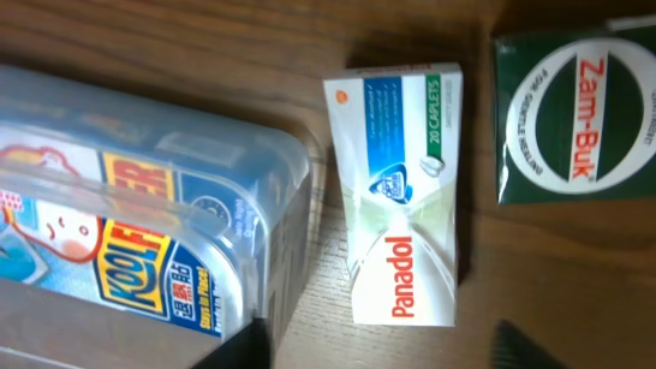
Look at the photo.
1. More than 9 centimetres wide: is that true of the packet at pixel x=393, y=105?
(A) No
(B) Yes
A
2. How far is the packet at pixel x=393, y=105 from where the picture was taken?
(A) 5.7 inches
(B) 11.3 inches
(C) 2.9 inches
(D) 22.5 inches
A
